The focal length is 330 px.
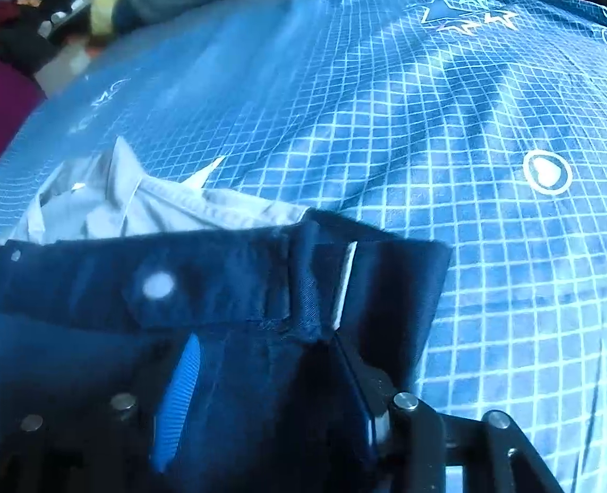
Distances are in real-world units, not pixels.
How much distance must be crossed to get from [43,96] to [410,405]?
53.34 inches

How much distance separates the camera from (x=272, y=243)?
0.157 metres

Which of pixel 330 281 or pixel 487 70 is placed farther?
pixel 487 70

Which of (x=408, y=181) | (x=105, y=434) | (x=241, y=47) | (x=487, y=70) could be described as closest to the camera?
(x=105, y=434)

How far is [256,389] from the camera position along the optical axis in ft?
0.382

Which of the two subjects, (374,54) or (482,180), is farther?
(374,54)

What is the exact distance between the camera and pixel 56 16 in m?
0.726

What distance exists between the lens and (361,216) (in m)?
0.159

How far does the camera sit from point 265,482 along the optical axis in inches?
3.71

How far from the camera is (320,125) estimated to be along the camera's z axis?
8.18 inches

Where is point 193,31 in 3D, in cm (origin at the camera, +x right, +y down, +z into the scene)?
(-19.2, -40.1, 49.1)

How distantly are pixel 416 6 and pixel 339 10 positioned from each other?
0.101m

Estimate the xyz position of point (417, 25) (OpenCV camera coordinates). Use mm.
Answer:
(126, -231, 276)

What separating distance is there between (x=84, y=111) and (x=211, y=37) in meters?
0.238

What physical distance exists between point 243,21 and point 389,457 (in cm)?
55.7

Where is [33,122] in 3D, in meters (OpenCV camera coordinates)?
(-0.644, -0.315, 0.560)

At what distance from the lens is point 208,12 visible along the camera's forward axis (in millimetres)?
575

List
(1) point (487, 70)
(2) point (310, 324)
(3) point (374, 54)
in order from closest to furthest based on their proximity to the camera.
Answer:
(2) point (310, 324) → (1) point (487, 70) → (3) point (374, 54)

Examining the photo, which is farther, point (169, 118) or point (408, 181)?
point (169, 118)

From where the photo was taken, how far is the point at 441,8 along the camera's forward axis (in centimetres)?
29.9

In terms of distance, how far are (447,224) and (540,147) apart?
0.092 m

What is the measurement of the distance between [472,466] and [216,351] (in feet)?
0.340

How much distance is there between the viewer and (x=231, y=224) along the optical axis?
0.175m
